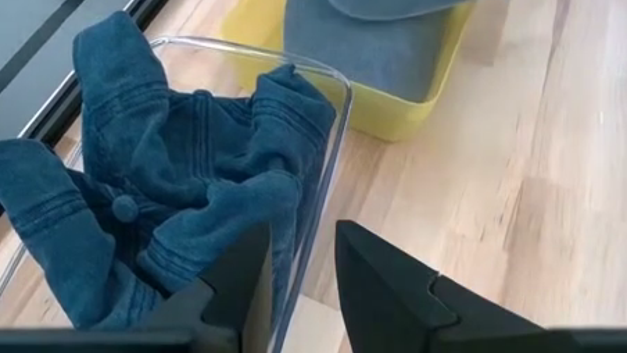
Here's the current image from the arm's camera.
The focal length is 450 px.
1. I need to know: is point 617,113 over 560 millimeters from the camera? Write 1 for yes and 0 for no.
0
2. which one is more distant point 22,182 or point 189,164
Point 189,164.
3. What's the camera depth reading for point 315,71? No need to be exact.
Roughly 317 millimeters.
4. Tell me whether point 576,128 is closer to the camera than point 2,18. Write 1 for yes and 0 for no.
1
